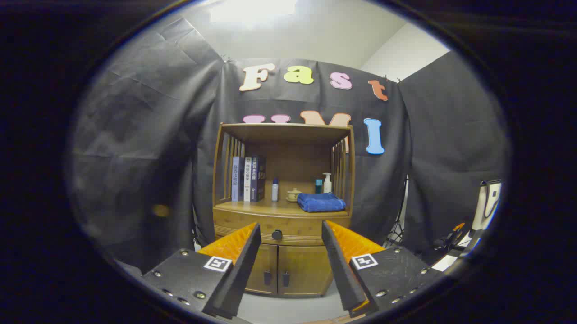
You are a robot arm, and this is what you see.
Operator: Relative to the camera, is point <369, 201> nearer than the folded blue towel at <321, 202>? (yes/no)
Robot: no
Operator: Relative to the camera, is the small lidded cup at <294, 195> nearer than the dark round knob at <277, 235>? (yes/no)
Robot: no
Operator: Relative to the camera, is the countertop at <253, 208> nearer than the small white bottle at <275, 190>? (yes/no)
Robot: yes
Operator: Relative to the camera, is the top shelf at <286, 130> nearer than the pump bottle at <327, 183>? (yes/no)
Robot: yes
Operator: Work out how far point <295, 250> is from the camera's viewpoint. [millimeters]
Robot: 491
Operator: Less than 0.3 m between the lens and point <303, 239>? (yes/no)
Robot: no
